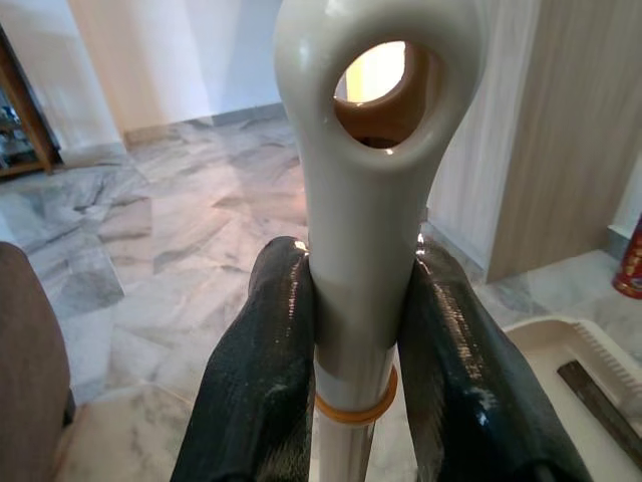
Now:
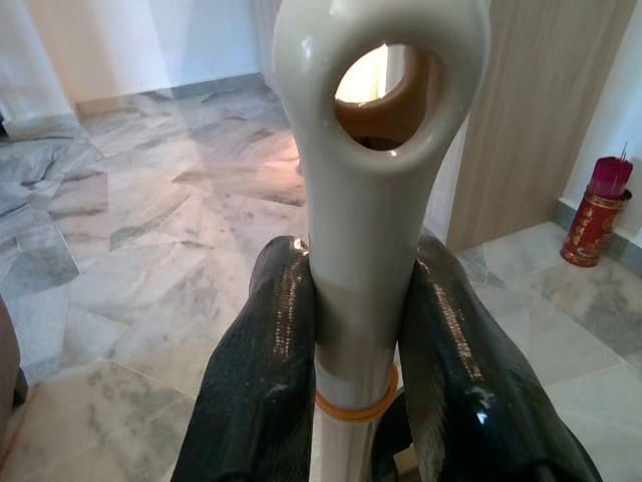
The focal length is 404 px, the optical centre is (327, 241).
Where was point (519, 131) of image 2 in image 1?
[565, 157]
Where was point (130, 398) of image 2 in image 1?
[171, 422]
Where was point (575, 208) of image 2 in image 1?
[627, 236]
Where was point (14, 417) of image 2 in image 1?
[63, 436]
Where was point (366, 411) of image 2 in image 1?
on the gripper
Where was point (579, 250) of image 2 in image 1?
[633, 281]
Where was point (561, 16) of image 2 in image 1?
[609, 41]
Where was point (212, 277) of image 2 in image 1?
hidden
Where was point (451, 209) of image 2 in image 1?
[494, 236]
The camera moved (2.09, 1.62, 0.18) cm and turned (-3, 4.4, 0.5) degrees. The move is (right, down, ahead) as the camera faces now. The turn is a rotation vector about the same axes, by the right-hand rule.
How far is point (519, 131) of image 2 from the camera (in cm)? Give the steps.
Match in image 1: (565, 157)
Lens distortion: small
With the camera's turn undone = (565, 157) rotated by (3, -4.4, -0.5) degrees = (527, 137)
Disparity in x = 527 - 519 = 8 px, too small to triangulate
Depth: about 105.5 cm
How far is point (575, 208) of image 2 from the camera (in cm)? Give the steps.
Match in image 1: (627, 236)
Lens distortion: small
With the camera's turn undone = (627, 236) rotated by (3, -4.4, -0.5) degrees = (582, 213)
Disparity in x = 582 - 575 = 7 px, too small to triangulate
Depth: about 125.0 cm
